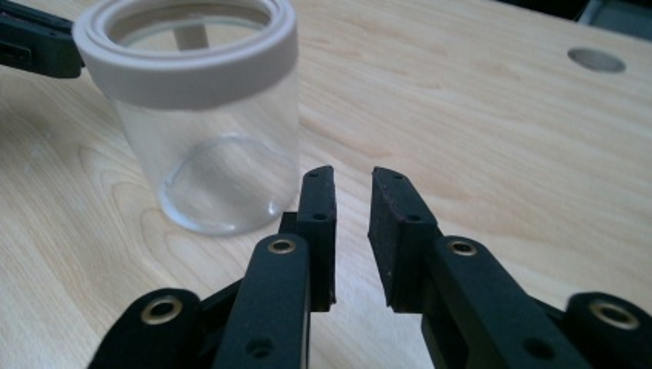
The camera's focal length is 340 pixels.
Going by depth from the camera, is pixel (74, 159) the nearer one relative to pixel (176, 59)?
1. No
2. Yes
1.

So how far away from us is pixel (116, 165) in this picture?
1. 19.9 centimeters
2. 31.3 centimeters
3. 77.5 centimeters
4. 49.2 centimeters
1.

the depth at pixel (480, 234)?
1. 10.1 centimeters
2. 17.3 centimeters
2.

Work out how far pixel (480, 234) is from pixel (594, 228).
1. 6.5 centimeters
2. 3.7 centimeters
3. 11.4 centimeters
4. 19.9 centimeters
1.

